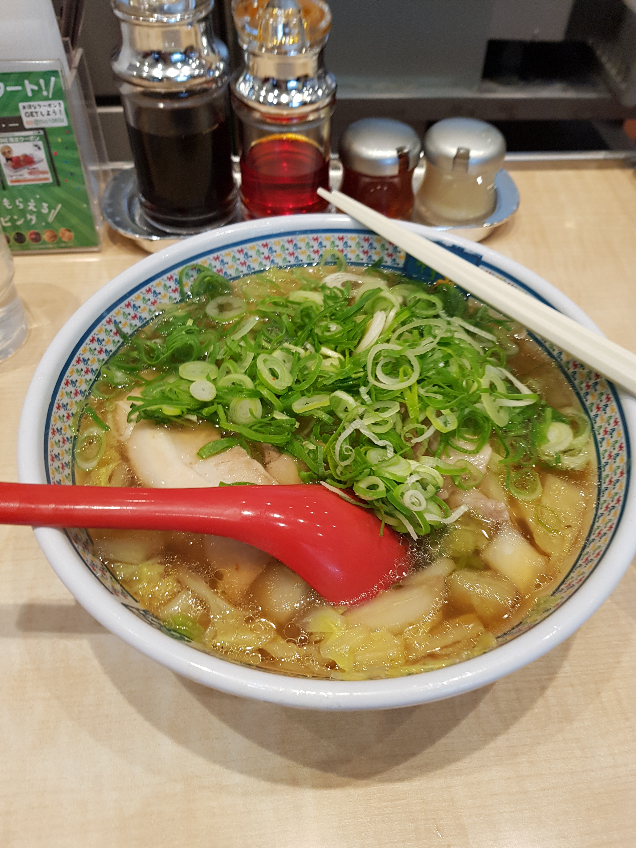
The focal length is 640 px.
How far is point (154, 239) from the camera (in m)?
0.411
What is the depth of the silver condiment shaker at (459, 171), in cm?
40.8
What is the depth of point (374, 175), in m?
0.380
